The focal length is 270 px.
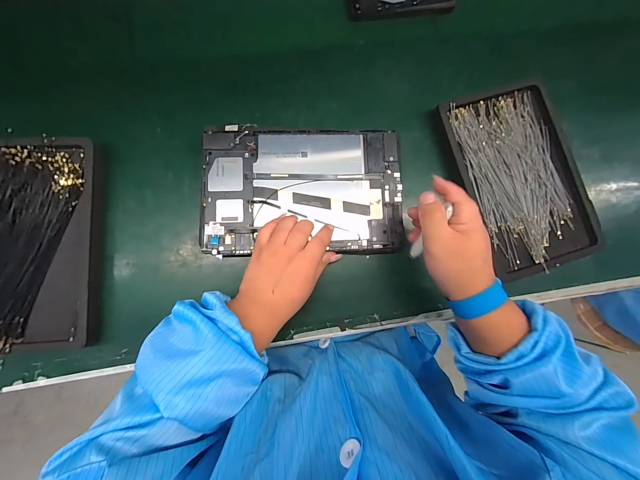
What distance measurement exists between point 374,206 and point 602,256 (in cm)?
33.5

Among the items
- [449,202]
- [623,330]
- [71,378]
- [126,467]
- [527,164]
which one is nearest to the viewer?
[126,467]

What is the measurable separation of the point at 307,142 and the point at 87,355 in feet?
1.22

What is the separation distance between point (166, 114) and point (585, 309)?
1.03 meters

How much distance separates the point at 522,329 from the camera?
0.790 feet

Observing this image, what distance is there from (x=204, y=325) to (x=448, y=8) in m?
0.53

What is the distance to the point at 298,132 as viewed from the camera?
1.109 feet

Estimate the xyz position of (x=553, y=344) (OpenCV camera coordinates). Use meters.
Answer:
(0.199, 0.089, 0.229)

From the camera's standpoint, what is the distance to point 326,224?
325mm

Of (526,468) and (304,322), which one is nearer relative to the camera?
(526,468)

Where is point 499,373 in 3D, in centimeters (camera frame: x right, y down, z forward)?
(16.1, 11.9, 24.0)

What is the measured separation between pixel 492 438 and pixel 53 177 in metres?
0.53

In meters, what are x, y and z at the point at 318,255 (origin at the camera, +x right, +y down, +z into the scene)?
(-0.002, 0.016, 0.291)

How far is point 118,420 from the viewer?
20.0 centimetres

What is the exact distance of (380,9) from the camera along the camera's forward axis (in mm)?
380

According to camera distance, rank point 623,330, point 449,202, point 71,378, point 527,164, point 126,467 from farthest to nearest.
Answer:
1. point 623,330
2. point 527,164
3. point 71,378
4. point 449,202
5. point 126,467

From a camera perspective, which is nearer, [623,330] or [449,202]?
[449,202]

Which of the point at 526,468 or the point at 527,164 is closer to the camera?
the point at 526,468

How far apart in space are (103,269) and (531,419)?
0.47 m

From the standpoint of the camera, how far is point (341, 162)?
13.28 inches

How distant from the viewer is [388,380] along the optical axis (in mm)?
288

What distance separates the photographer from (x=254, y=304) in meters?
0.26

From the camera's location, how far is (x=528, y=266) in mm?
348
